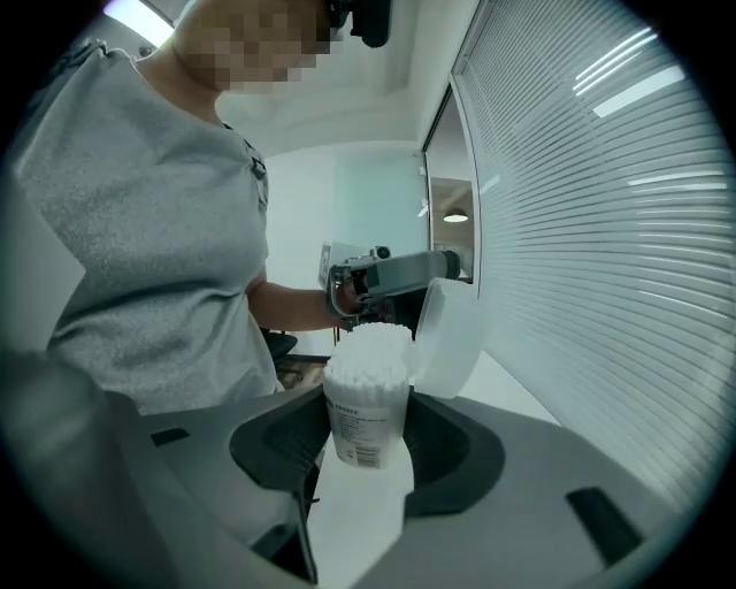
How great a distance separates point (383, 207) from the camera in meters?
1.57

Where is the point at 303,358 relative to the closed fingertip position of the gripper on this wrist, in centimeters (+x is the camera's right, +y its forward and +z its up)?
(-78.5, 181.6, -71.6)

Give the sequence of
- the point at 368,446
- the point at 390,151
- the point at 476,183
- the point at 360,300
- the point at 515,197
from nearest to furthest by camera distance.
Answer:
the point at 368,446
the point at 360,300
the point at 515,197
the point at 476,183
the point at 390,151

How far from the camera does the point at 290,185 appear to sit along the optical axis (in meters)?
1.57

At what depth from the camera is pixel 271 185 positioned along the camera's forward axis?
1579mm

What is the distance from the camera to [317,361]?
1911 millimetres

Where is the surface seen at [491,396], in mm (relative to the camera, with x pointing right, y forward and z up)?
(372, 416, -312)

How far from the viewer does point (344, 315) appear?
0.21 metres

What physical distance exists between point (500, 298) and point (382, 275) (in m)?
0.71

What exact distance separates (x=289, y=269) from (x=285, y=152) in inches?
52.66

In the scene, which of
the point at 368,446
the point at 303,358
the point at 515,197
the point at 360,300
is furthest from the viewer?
the point at 303,358

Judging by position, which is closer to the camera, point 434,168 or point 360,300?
point 360,300

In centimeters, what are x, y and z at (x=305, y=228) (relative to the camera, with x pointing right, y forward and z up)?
(-66.1, 166.3, 68.0)

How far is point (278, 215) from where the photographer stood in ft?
5.42

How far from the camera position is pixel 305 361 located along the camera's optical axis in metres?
1.91

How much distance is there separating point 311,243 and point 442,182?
1.55 m

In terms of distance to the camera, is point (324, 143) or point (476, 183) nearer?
point (476, 183)

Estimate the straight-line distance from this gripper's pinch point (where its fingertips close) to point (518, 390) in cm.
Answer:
62.4

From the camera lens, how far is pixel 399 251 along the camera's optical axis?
1.65 meters

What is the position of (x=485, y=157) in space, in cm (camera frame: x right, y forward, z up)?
(53.0, 57.3, 62.4)

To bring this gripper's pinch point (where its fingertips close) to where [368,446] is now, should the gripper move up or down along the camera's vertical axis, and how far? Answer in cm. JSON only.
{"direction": "down", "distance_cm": 2.0}

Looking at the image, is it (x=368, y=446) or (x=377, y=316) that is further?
(x=377, y=316)

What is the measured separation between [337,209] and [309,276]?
29.25 inches

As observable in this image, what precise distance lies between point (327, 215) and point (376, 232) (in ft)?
1.74

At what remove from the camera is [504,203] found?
0.54 metres

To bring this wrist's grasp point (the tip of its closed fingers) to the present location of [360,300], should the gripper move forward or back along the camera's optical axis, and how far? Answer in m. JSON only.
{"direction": "forward", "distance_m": 0.101}

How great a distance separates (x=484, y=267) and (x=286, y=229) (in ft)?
5.92
